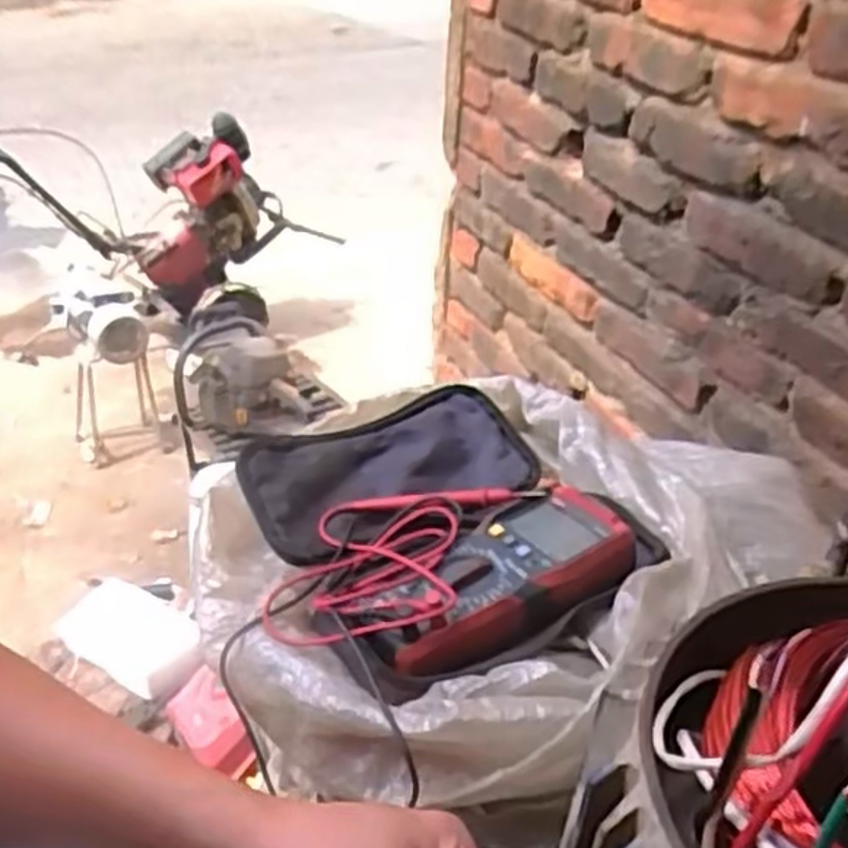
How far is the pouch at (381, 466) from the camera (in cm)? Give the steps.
Opposite edges: (251, 513), (509, 421)
Physical size ≈ 21.5 cm
Size in pixels = √((509 − 251)² + (513 − 421)²) = 274 px
Focal length ≈ 900 px
Depth = focal length × physical size / size in pixels = 900 × 21.5 / 274 = 70.6 cm
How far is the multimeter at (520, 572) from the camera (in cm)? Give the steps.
Opposite edges: (378, 659), (622, 513)
Physical size ≈ 18.7 cm
Size in pixels = √((622 − 378)² + (659 − 513)²) = 284 px
Depth = focal length × physical size / size in pixels = 900 × 18.7 / 284 = 59.3 cm
